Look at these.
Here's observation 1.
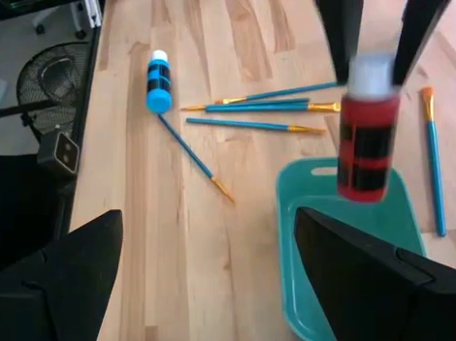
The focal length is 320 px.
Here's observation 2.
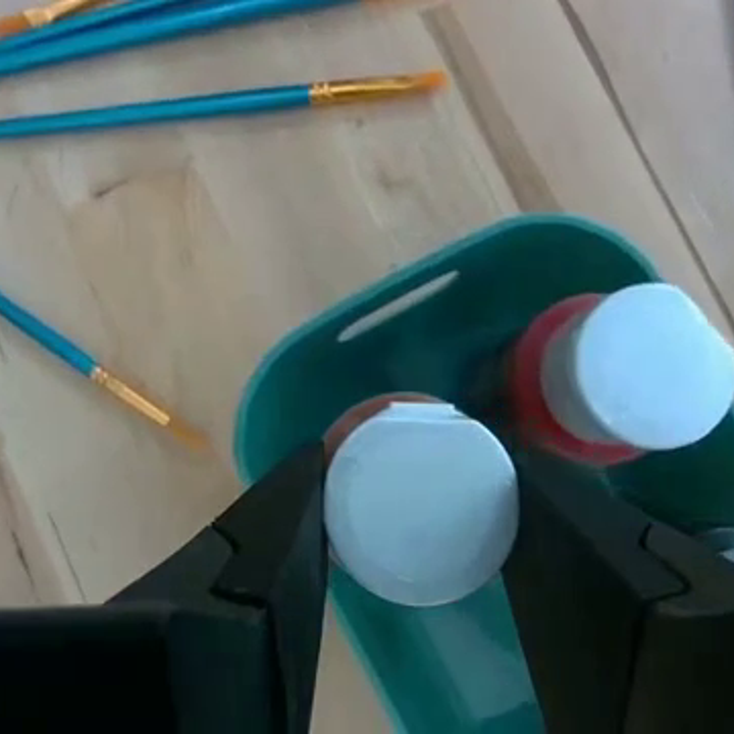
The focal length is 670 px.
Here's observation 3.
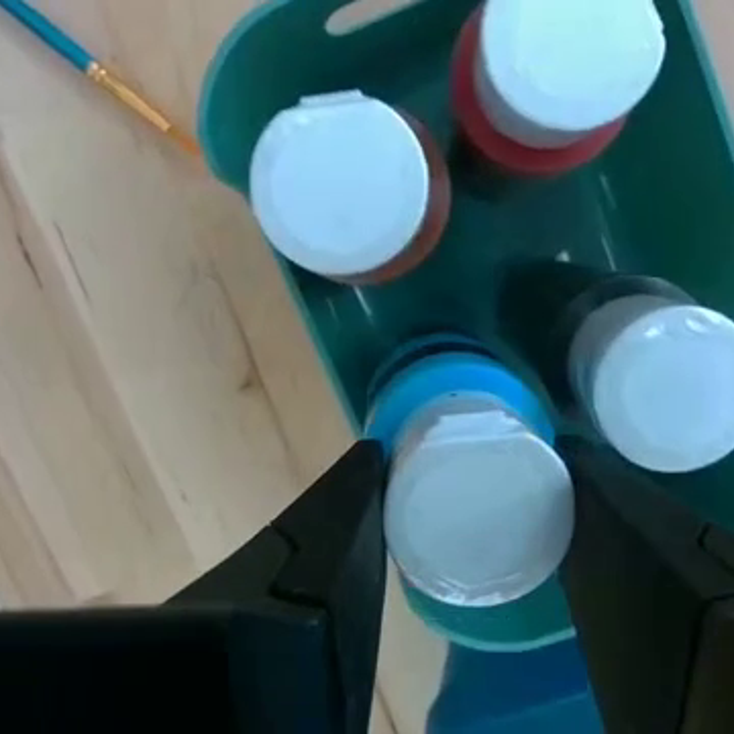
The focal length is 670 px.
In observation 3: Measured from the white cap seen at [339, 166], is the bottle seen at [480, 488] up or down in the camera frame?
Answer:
down
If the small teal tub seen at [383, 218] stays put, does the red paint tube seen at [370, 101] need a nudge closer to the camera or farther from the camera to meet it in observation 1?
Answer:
farther
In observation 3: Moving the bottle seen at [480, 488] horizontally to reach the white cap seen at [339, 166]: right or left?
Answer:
left
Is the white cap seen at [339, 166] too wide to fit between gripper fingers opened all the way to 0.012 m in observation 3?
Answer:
yes
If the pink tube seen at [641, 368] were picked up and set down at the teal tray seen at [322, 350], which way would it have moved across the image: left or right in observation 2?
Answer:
left
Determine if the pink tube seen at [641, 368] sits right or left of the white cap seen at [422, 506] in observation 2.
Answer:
right
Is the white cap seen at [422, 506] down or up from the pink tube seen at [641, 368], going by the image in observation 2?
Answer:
down
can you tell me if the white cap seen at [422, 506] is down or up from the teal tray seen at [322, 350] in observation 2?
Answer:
down
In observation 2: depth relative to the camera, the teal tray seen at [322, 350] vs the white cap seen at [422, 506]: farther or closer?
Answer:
farther
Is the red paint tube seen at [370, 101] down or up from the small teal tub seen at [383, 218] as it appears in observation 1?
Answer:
up
